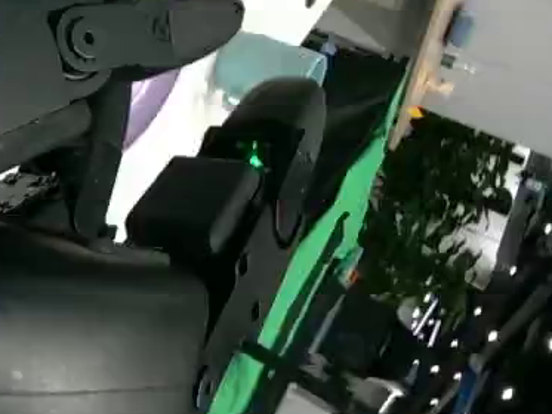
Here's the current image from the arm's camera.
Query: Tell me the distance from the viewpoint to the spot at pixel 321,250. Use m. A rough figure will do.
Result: The spot at pixel 321,250 lies at roughly 1.2 metres from the camera.
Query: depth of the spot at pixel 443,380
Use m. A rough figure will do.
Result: The range from the camera to the spot at pixel 443,380 is 5.4 metres.
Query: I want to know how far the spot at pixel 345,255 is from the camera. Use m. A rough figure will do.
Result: The camera depth at the spot at pixel 345,255 is 1.6 metres.
